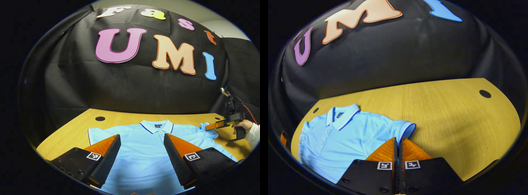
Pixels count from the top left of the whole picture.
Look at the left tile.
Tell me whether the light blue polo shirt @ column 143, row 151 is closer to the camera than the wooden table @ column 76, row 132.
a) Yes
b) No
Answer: a
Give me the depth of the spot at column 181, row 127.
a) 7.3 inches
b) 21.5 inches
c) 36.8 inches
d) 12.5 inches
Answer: d
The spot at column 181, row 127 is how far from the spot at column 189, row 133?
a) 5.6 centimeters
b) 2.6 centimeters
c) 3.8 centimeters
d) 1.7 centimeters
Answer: a
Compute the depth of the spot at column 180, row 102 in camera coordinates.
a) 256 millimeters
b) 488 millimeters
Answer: b
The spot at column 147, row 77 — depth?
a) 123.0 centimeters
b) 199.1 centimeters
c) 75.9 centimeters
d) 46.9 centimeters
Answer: d
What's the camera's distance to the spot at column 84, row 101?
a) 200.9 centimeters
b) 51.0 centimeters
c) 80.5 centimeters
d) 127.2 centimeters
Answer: b
